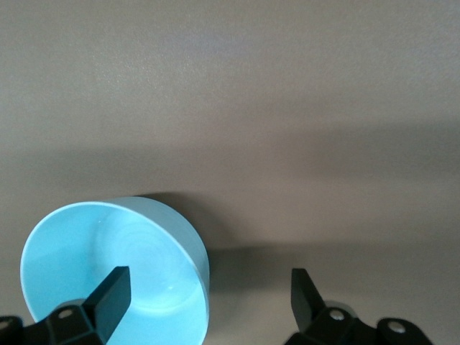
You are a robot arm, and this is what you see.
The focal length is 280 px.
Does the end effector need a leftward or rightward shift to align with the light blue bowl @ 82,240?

Compared with the jaws, the light blue bowl @ 82,240 is off to the left.

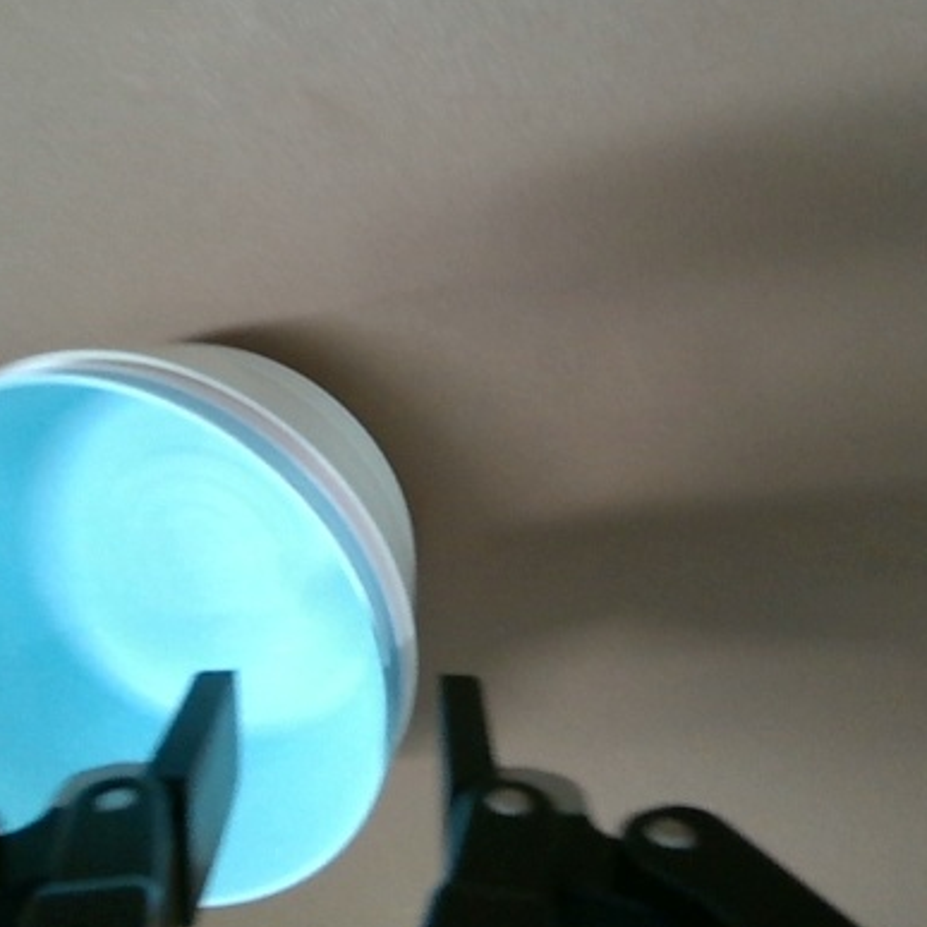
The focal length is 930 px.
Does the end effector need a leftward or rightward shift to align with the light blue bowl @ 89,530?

Compared with the jaws, the light blue bowl @ 89,530 is off to the left.

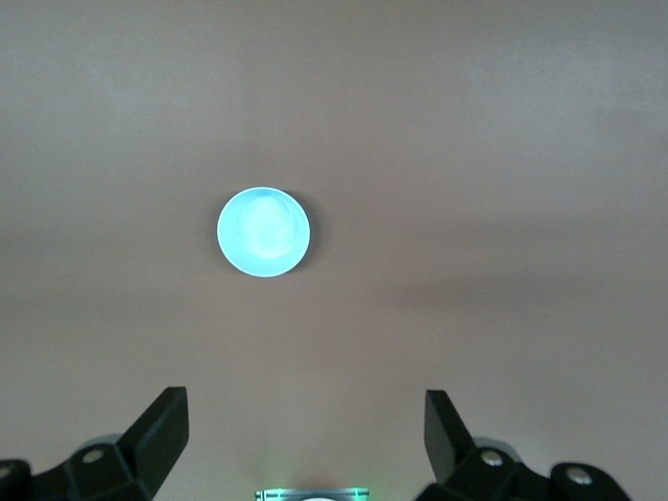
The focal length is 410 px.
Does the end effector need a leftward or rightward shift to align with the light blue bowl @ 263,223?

Compared with the jaws, the light blue bowl @ 263,223 is off to the left.

